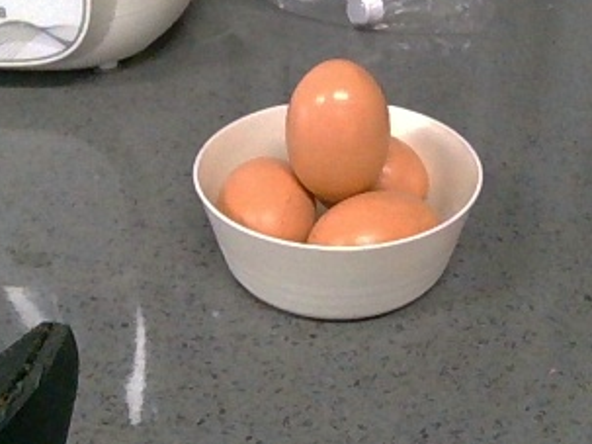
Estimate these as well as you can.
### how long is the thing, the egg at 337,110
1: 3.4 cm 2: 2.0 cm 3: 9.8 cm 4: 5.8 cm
4

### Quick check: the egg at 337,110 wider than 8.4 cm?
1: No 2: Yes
1

